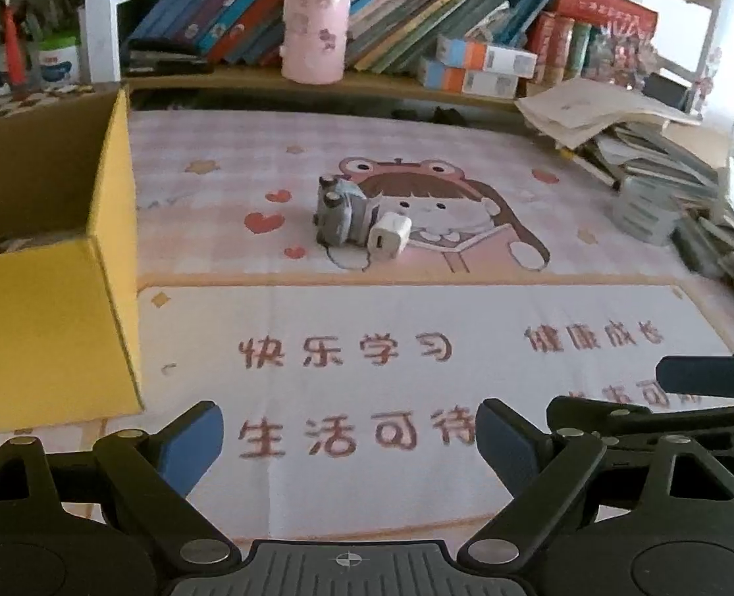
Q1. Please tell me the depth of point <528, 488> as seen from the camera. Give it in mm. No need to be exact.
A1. 76 mm

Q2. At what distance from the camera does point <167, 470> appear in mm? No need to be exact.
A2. 98 mm

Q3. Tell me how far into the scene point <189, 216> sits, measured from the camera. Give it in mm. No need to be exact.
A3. 404 mm

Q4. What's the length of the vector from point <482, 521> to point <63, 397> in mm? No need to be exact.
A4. 227 mm

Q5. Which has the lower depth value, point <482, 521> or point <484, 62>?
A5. point <482, 521>

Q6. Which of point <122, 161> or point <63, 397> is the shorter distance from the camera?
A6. point <63, 397>

